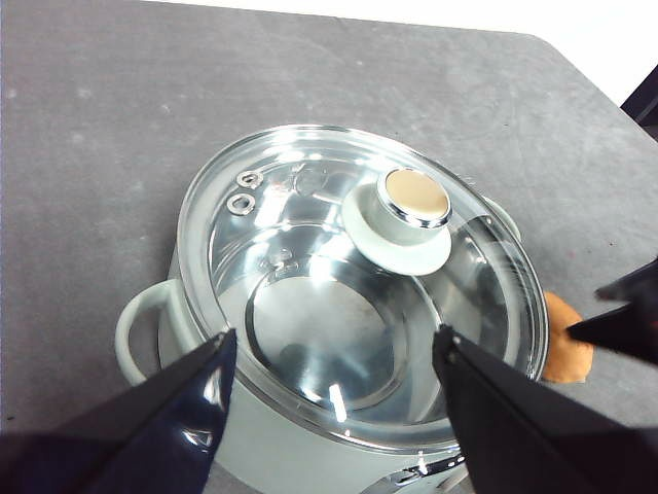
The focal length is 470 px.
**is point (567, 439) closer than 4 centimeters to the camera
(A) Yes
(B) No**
B

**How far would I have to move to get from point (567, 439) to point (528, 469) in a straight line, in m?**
0.014 meters

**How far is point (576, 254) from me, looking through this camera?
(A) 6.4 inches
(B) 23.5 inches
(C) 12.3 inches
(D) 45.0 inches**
B

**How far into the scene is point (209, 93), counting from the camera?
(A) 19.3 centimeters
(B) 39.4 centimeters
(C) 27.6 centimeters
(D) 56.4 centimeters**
D

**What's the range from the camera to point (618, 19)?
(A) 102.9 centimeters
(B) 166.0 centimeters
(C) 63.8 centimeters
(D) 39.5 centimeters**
A

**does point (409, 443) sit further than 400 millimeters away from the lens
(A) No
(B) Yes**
A

